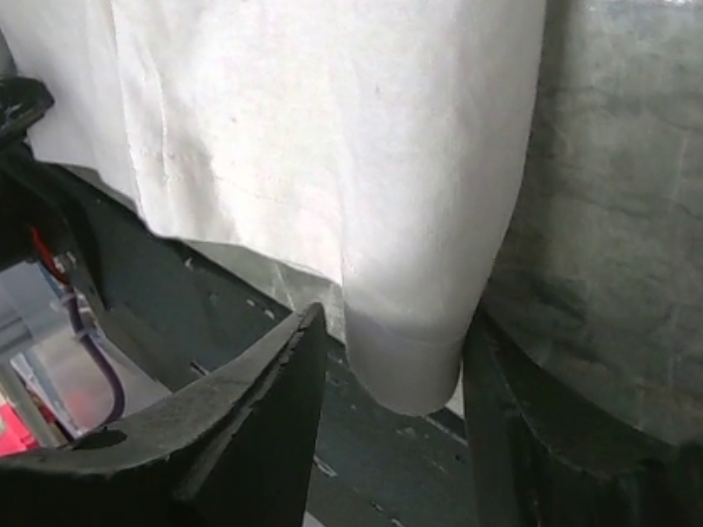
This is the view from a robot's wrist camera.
Q1. Which lies at the greater depth: the shirt at (304, 42) or the surface at (138, 277)?
A1. Looks like the surface at (138, 277).

Q2. Along the viewing direction, how far away is the surface at (99, 88)?
A2. Roughly 23.3 cm.

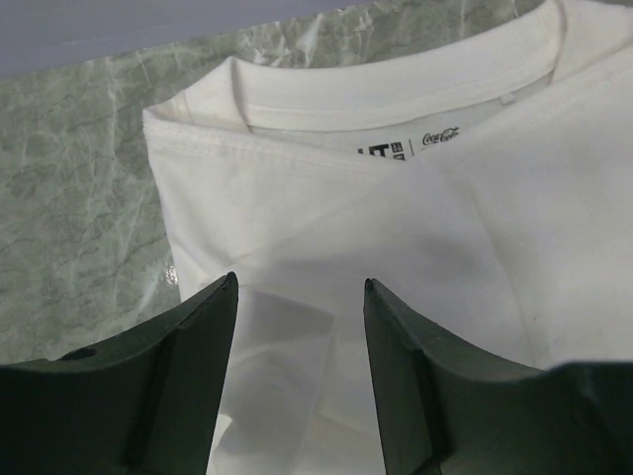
Q3. Along the viewing direction, how far away is the surface at (393, 415)?
A3. Roughly 9.5 cm.

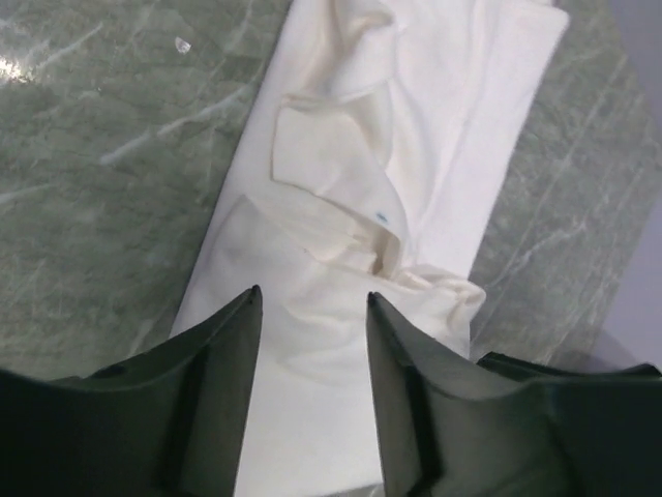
Q4. Along the viewing direction, how far away is the white t-shirt at (341, 207)?
A4. Roughly 26.2 cm.

